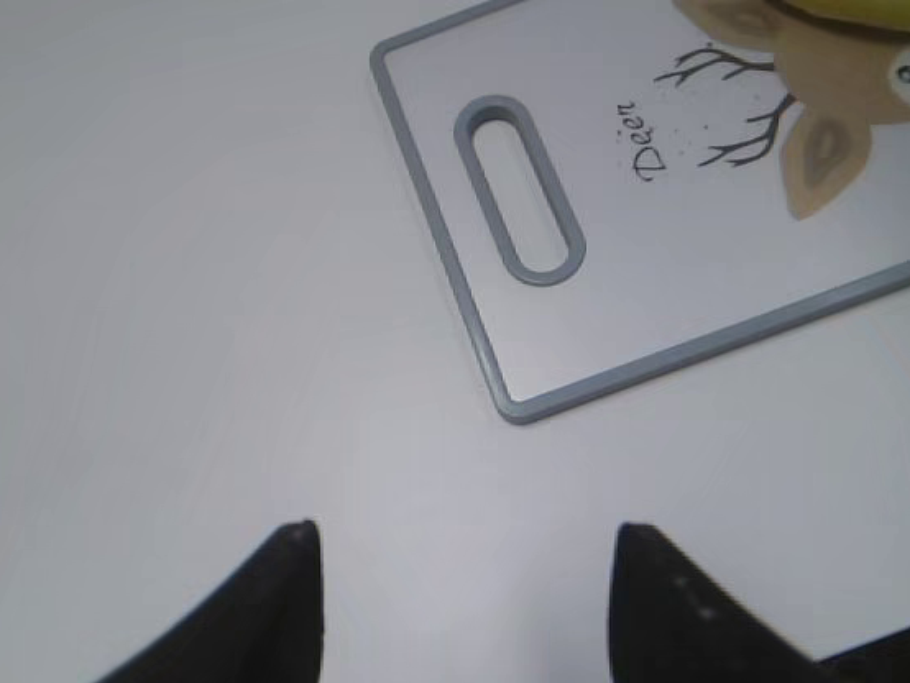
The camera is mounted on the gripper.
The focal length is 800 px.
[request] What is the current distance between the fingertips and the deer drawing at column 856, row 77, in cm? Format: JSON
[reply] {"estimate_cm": 37.3}
